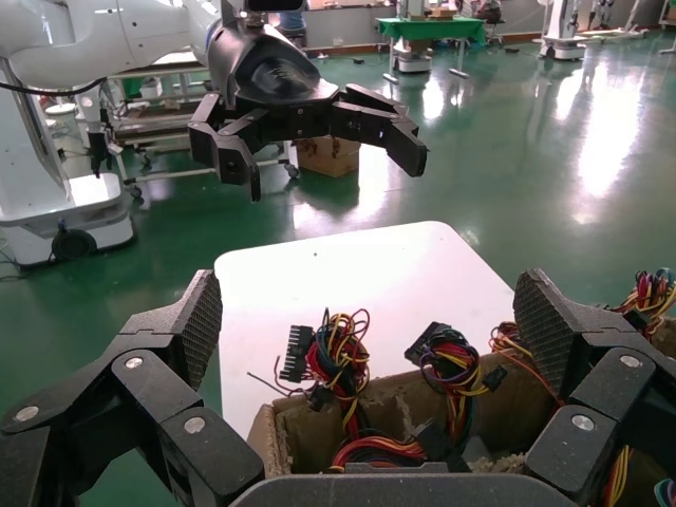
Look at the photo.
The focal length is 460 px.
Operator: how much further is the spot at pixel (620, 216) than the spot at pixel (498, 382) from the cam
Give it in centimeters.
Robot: roughly 214 centimetres
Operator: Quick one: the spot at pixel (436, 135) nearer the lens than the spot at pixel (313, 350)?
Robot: no
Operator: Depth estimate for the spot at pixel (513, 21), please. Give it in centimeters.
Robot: roughly 613 centimetres
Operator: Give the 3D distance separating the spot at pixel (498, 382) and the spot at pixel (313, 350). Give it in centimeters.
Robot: roughly 14 centimetres
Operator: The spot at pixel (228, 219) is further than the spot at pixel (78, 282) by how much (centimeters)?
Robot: roughly 48 centimetres
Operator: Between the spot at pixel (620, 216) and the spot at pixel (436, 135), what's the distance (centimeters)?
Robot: roughly 148 centimetres
